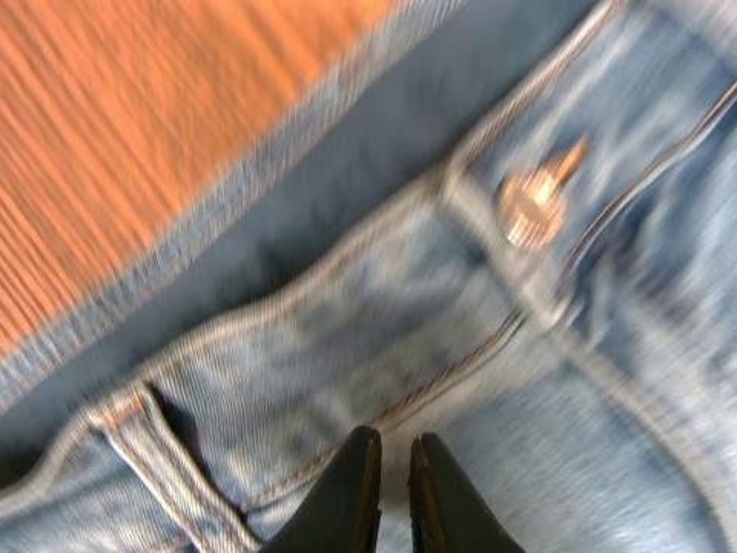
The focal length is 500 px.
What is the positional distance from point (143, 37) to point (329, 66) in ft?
0.167

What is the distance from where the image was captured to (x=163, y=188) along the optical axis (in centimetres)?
13.7

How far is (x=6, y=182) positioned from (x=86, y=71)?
0.122 ft

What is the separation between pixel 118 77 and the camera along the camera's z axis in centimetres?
13.7

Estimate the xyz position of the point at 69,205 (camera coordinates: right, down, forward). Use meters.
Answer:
(-0.081, -0.019, 0.140)

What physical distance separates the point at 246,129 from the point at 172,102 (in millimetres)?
21

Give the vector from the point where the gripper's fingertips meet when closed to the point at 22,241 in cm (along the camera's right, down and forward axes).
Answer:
(-9.9, -4.3, 4.6)

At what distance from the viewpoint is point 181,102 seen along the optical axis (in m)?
0.136

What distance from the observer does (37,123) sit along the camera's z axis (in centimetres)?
14.0

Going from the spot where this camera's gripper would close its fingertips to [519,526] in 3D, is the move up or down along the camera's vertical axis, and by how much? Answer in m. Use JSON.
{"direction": "down", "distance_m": 0.030}

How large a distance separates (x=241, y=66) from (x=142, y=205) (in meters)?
0.046

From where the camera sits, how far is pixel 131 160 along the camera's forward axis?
13.8cm

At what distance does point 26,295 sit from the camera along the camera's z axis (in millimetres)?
141

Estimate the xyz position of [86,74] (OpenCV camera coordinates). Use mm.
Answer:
(-76, -54, 138)

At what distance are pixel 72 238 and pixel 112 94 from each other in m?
0.040

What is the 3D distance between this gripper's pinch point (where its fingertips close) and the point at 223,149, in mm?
90

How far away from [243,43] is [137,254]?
63 mm

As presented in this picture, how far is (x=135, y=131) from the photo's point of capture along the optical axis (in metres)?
0.138

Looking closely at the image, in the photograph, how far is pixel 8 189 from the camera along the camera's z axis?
14.1 centimetres

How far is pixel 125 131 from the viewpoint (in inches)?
5.42

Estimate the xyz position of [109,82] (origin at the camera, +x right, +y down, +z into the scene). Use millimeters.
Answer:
(-69, -52, 138)
